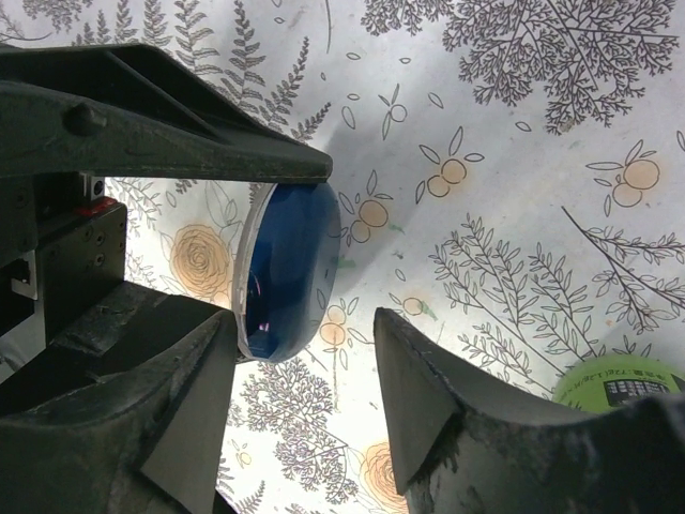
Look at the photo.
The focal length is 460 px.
Q1. Pixel 524,45 — depth? In cm, please. Digits only.
A1. 16.5

Q2. I need to know: is pixel 532,257 over 9 cm from the camera?
A2. yes

Q3. In this photo, does pixel 288,377 lie less than 10 cm from the point the shot was taken from?
A3. no

Q4. i need the depth for pixel 18,210
In cm, please. Digits only.
A4. 12.8

Q5. how far away is pixel 62,44 from the camera in this shot
In cm, please. Digits only.
A5. 24.0

